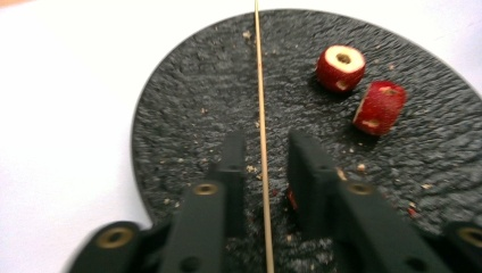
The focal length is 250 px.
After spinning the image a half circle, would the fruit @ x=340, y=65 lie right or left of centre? left
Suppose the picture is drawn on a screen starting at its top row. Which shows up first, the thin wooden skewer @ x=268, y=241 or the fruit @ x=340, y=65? the fruit
